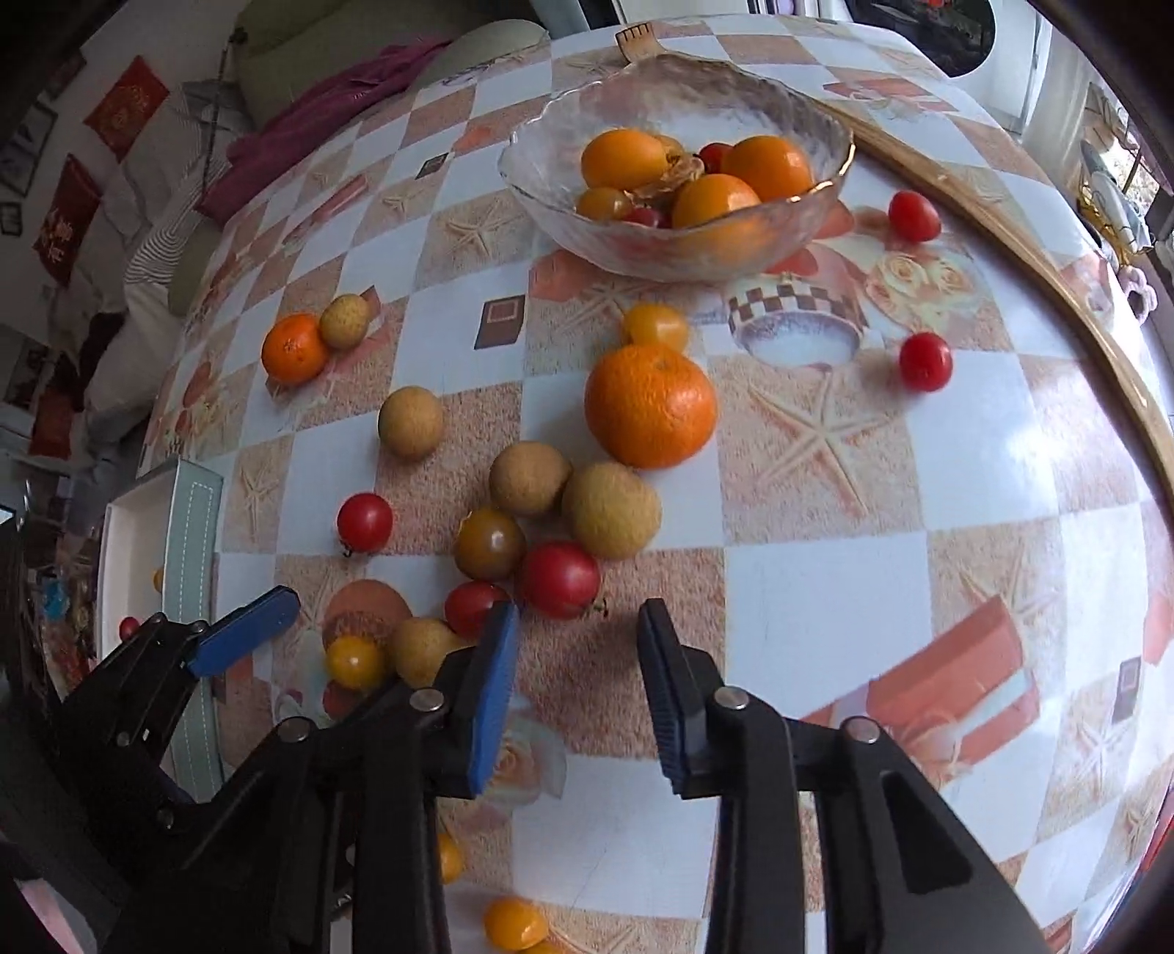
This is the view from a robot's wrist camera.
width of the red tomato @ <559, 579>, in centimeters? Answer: 2.3 cm or so.
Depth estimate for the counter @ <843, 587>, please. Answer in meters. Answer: 0.113 m from the camera.
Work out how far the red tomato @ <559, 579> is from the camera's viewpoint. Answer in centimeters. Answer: Depth: 11.9 cm.
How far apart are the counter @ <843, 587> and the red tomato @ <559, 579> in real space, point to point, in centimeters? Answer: They're about 8.2 cm apart.
